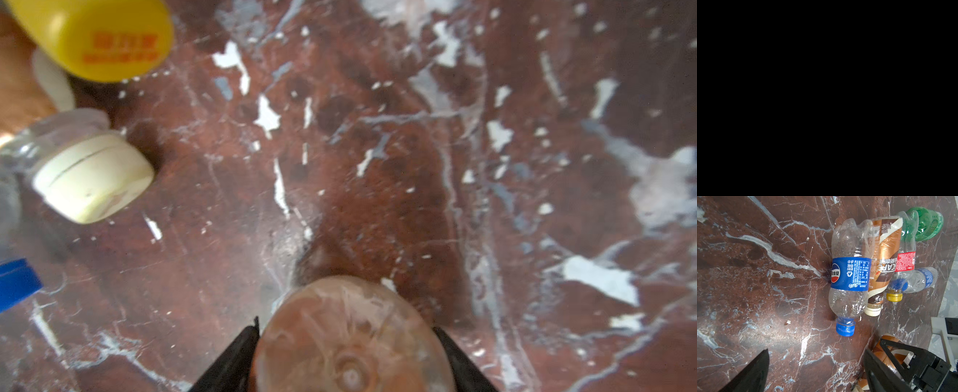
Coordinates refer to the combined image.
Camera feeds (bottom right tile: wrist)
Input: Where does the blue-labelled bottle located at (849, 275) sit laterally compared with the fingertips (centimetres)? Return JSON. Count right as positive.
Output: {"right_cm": 4.7}
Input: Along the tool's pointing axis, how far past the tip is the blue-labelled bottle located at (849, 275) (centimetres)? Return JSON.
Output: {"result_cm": 8.1}
